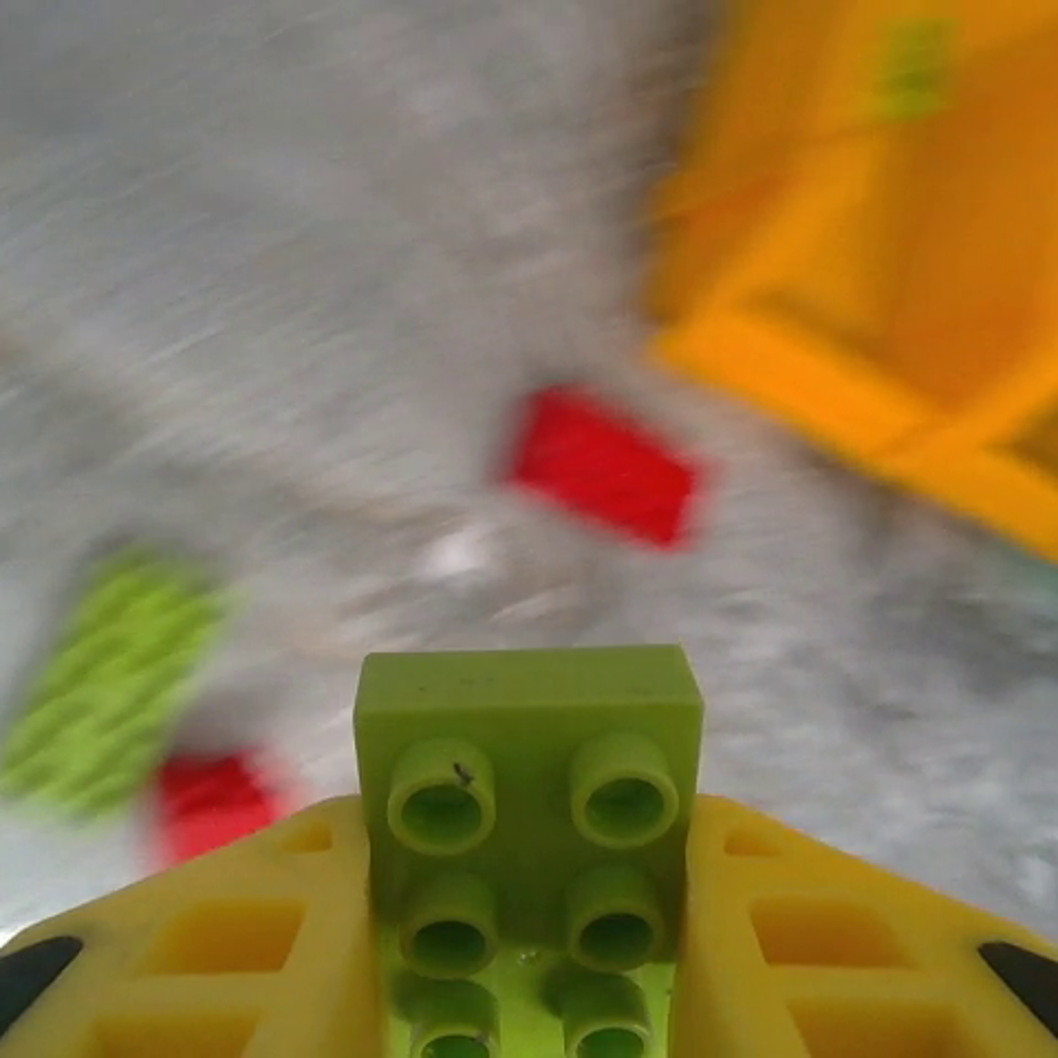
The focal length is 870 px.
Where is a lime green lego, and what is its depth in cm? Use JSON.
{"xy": [109, 699], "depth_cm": 20.7}
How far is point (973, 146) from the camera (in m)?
0.317
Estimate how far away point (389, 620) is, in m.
0.252
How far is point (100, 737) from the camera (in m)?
0.207
